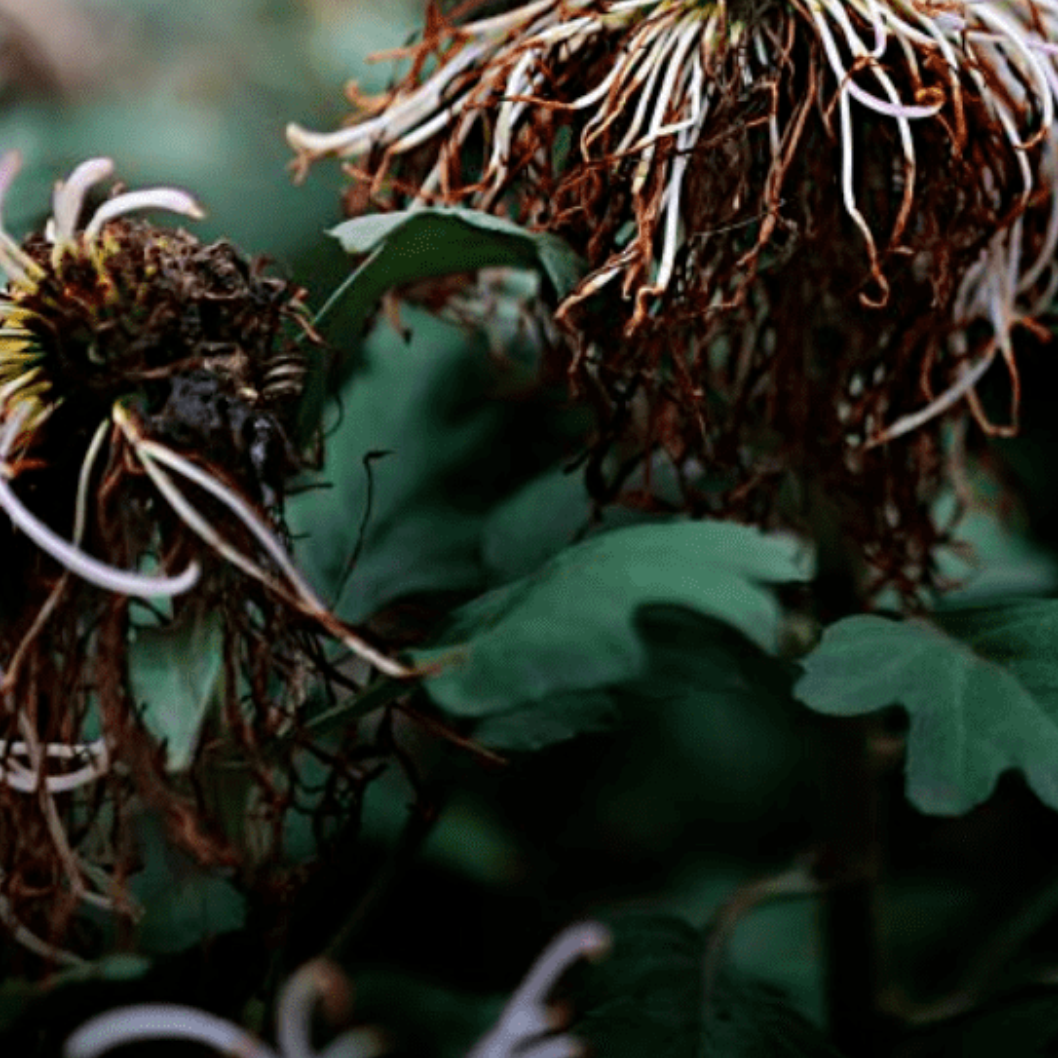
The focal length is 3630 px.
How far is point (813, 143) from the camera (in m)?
0.281
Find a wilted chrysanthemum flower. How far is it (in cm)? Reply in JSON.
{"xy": [790, 75], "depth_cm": 28.2}
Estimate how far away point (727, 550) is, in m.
0.258
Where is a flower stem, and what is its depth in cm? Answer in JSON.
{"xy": [846, 834], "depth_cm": 31.2}
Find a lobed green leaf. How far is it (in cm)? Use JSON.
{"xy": [1016, 698], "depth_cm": 26.8}
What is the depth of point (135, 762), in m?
0.267
